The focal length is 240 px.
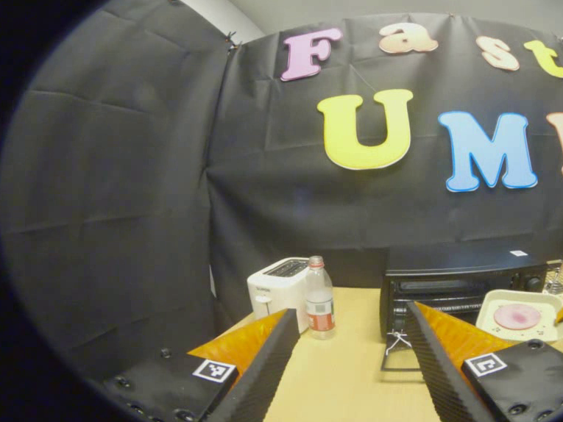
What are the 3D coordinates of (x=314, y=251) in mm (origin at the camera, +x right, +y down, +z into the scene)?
(118, 168, 847)

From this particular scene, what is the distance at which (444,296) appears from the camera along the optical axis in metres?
0.459

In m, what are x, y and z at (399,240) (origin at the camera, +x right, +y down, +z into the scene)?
(0.393, 0.119, 0.713)

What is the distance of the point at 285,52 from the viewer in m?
0.979

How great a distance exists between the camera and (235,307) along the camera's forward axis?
103.7 centimetres

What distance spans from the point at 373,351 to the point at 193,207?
2.687 feet

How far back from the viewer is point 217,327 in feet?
2.942

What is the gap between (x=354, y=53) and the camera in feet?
2.646

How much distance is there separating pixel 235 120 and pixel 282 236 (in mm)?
615

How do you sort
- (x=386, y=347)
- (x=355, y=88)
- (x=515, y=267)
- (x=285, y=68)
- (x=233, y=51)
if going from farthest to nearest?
(x=233, y=51), (x=285, y=68), (x=355, y=88), (x=386, y=347), (x=515, y=267)

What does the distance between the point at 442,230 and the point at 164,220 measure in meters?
0.978

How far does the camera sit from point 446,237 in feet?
2.081

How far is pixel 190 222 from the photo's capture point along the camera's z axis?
2.908 feet

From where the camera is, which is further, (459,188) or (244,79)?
(244,79)

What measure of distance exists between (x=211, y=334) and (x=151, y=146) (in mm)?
855

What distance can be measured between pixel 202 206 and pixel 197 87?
2.136 ft

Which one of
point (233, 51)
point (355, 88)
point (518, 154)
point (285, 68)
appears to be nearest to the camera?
point (518, 154)

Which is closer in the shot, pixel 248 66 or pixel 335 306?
pixel 335 306

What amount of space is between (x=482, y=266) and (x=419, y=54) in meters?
0.976

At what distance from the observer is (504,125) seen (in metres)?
0.500

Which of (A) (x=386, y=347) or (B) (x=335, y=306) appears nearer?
(A) (x=386, y=347)

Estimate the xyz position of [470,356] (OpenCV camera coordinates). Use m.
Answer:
(0.072, 0.073, 0.056)

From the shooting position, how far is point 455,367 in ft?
0.173
